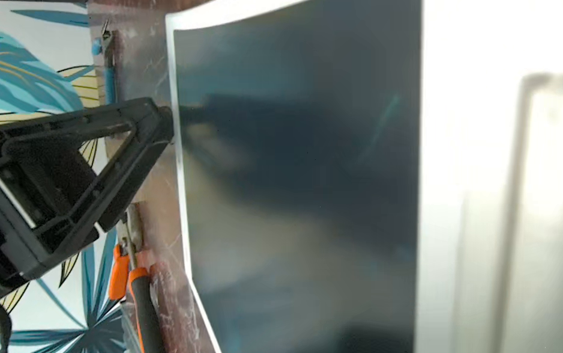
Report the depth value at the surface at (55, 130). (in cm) 21.2 cm
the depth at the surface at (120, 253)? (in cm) 52.2 cm
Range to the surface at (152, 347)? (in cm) 41.0 cm
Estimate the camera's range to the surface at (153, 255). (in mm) 410 mm
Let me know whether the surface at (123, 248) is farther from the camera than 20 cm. Yes
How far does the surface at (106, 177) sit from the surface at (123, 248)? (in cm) 32.5 cm
